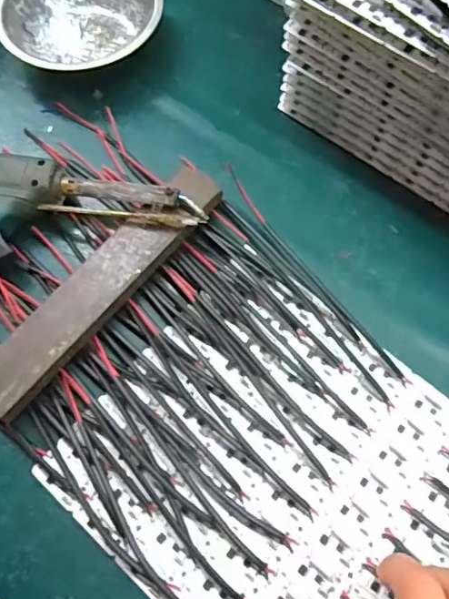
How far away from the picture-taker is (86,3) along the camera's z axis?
1.511 feet

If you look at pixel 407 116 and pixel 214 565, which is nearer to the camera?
pixel 214 565

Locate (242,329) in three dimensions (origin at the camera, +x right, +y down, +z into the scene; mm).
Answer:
(12, 19, 365)

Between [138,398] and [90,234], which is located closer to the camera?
[138,398]

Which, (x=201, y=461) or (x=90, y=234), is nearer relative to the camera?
(x=201, y=461)

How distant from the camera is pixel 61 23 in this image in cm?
45.3

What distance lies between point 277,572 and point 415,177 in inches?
10.79

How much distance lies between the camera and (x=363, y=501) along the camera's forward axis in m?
0.329

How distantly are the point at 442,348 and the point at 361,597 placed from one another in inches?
6.12

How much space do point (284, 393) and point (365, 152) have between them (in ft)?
0.626

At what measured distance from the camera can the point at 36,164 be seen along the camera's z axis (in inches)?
14.46

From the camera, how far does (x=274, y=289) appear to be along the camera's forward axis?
0.373 meters

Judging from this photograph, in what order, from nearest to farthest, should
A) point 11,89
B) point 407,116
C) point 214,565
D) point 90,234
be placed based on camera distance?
point 214,565 < point 407,116 < point 90,234 < point 11,89

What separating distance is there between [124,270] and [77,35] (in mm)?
230

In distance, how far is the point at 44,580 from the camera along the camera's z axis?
0.319m

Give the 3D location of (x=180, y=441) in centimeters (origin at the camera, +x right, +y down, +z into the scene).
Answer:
(-2.6, 8.5, 33.8)

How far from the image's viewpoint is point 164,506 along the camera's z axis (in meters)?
0.327

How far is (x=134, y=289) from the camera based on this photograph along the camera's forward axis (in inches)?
14.33

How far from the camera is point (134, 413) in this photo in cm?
34.1

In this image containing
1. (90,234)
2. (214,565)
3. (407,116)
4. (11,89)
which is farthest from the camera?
(11,89)

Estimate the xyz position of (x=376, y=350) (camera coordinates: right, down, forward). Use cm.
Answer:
(9.9, 3.2, 36.0)

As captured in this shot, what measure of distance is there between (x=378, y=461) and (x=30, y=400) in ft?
0.698

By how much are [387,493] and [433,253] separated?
0.163 m
